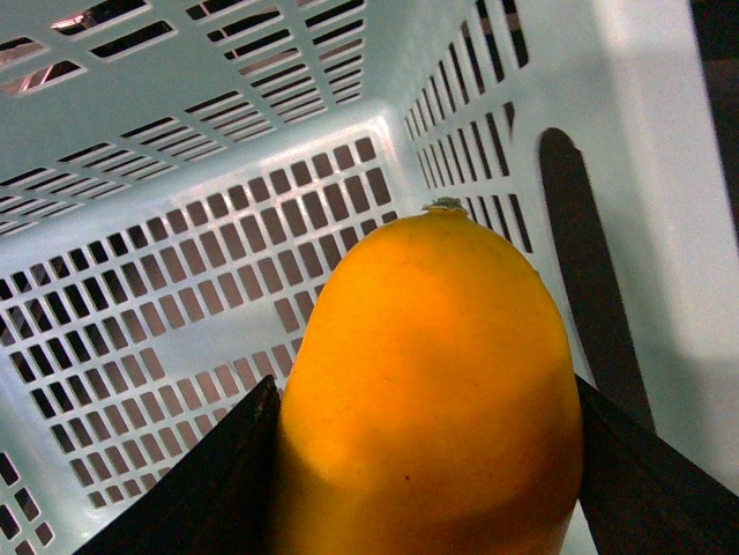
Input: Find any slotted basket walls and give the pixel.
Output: (174, 334)
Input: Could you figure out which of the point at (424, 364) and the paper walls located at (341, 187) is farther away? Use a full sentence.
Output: I can't tell, because I don't see any paper walls.
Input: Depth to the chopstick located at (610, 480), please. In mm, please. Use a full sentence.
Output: The camera can't see the chopstick from here.
